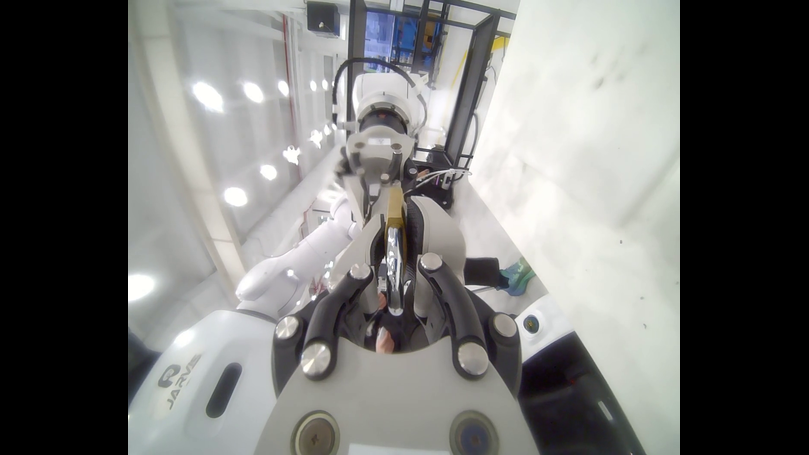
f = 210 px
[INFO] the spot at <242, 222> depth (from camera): 372 centimeters.
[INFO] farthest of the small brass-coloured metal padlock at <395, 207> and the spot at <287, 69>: The spot at <287, 69>.
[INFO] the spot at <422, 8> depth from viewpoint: 93 centimeters.
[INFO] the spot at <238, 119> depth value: 337 centimeters.
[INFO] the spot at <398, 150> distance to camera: 21 centimeters.
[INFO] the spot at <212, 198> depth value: 271 centimeters.
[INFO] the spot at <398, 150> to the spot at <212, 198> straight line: 358 centimeters.
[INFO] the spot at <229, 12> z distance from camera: 278 centimeters.
